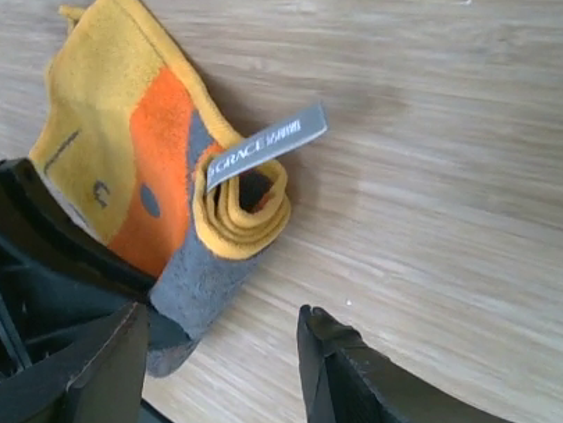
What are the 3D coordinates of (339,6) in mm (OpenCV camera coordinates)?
(21, -74, 204)

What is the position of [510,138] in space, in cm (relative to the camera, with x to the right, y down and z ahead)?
(7.0, -2.2, 17.6)

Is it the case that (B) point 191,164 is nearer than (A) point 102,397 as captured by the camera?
No

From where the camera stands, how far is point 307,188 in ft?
0.766

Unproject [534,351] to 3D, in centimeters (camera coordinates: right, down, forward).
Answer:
(8.4, 4.7, 18.7)

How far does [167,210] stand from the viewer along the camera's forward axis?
0.915ft

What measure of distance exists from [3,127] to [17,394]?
40.1 cm

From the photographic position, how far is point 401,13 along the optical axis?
0.190 m

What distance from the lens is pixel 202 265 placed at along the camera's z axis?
9.21 inches

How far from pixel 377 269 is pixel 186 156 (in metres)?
0.101

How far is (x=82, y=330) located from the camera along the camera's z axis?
25.3cm

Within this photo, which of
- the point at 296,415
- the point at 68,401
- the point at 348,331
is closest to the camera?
the point at 68,401

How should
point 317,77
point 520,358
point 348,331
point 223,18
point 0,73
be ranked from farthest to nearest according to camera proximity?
1. point 0,73
2. point 223,18
3. point 317,77
4. point 520,358
5. point 348,331

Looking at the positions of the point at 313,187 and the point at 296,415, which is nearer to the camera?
the point at 313,187

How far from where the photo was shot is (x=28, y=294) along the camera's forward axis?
0.248m

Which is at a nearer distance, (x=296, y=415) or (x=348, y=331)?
(x=348, y=331)

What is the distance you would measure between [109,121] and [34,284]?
101mm

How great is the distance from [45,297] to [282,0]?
17.0 cm

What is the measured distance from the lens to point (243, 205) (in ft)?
0.742

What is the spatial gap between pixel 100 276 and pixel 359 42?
0.157m

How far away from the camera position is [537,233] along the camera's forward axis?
178 millimetres

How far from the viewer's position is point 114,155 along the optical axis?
30.6cm

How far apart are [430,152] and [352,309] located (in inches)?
2.98
